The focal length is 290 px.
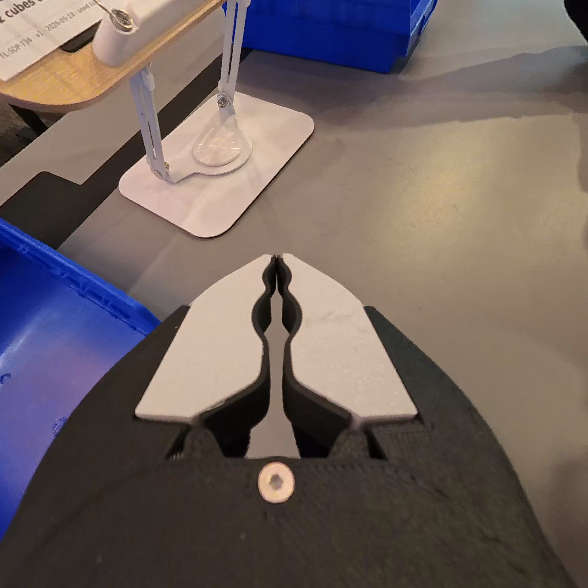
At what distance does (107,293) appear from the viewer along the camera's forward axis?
0.577 feet

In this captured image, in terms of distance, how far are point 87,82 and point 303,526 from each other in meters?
0.230

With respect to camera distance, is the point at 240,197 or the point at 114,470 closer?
the point at 114,470

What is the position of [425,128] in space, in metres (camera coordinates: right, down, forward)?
(0.160, -0.206, 0.358)

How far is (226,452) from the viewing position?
221 millimetres

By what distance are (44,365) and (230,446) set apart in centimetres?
18.6

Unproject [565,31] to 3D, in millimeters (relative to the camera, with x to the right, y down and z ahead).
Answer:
(392, -383, 427)

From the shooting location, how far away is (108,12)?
14.6cm

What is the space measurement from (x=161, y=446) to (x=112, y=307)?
198 millimetres

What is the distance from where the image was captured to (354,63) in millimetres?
410

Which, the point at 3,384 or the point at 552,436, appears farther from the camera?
the point at 3,384

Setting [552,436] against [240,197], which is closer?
[552,436]

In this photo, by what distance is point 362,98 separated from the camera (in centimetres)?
38.9

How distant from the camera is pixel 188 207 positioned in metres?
0.317

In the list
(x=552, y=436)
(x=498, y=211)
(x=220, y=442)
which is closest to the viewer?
(x=220, y=442)

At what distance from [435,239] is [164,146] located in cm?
34.6

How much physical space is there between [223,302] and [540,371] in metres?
0.264

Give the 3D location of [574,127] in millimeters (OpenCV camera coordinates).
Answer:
(323, -194, 346)

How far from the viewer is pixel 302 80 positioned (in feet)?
1.351

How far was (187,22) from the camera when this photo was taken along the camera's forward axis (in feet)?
0.630

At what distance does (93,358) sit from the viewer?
25.2 cm

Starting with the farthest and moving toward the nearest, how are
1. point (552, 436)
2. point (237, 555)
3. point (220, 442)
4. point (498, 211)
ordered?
point (498, 211) > point (552, 436) > point (220, 442) > point (237, 555)

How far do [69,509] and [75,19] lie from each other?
0.237 meters
